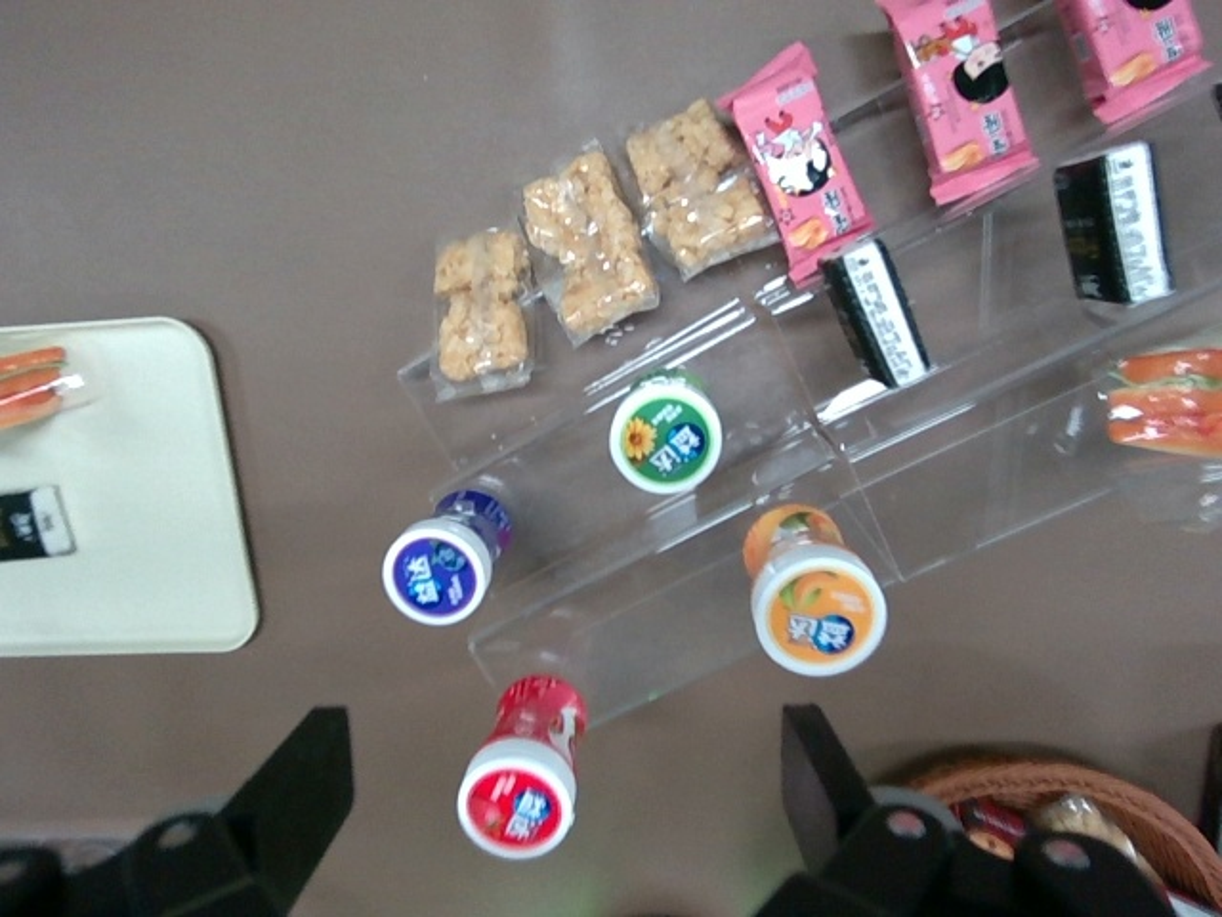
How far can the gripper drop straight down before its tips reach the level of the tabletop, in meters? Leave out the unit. 0.388
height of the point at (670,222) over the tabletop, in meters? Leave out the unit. 0.043
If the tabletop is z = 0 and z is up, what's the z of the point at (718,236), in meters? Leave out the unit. 0.061
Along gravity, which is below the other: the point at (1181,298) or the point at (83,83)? point at (83,83)
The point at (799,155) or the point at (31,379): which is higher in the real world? point at (799,155)
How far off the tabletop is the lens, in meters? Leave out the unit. 0.527
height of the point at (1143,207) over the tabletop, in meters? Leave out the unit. 0.145
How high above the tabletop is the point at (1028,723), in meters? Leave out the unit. 0.000
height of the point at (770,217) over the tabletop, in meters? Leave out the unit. 0.060
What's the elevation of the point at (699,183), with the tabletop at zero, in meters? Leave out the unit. 0.040
